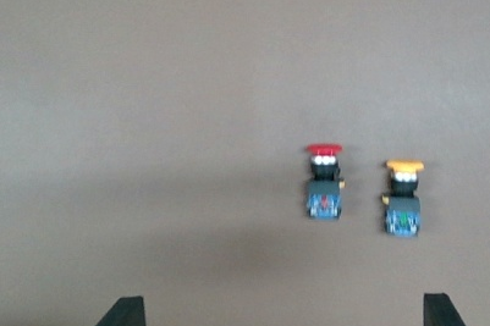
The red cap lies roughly 33.4 centimetres from the fingertips.
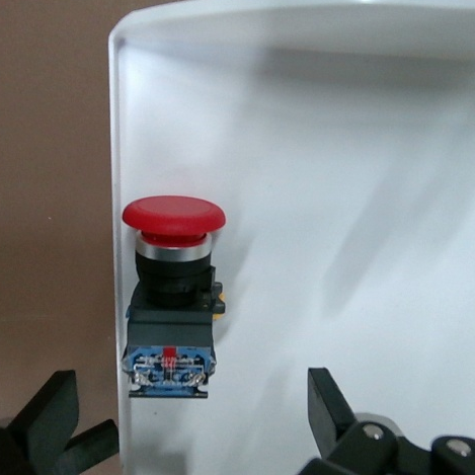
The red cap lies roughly 6.6 centimetres from the fingertips.
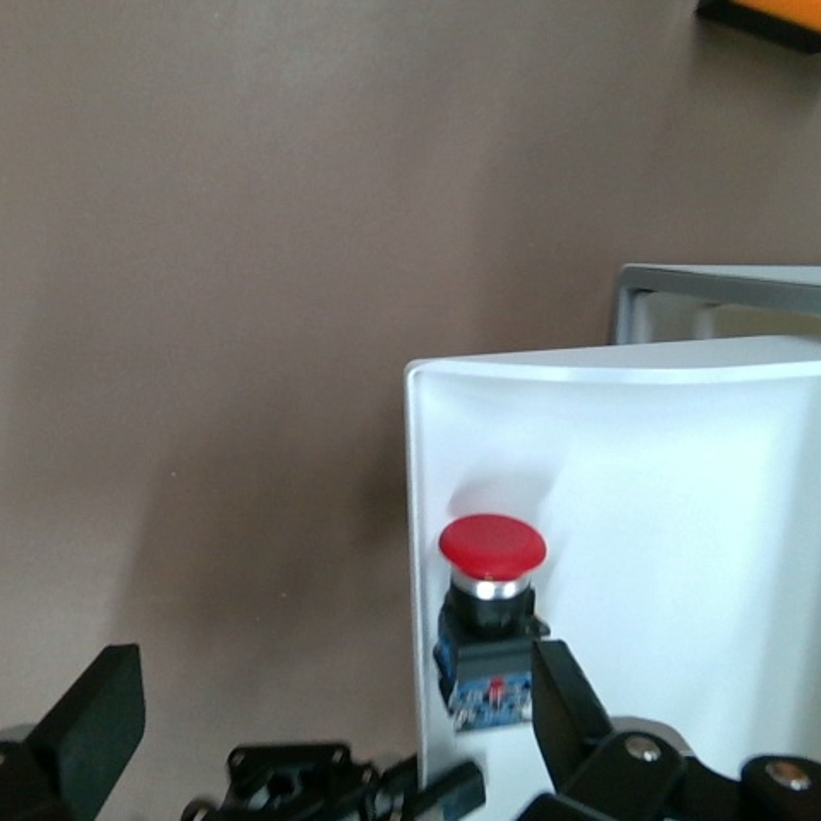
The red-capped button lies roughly 8.2 centimetres from the fingertips.
